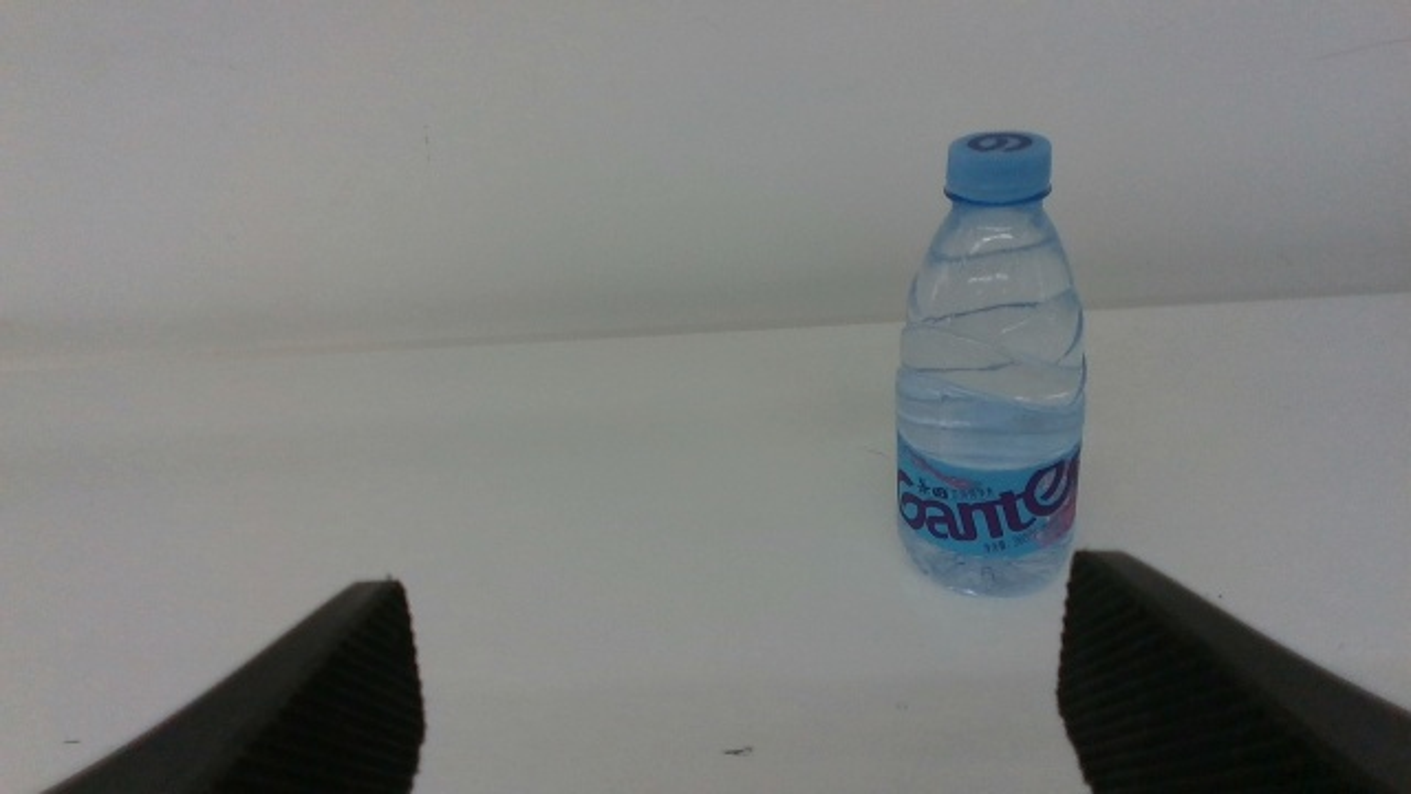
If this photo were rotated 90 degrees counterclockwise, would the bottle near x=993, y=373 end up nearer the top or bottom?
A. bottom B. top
B.

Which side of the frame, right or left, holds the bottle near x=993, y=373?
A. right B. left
A.

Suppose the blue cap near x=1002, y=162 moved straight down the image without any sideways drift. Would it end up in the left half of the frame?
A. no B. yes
A.

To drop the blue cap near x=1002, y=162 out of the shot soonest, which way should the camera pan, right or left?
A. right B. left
B.

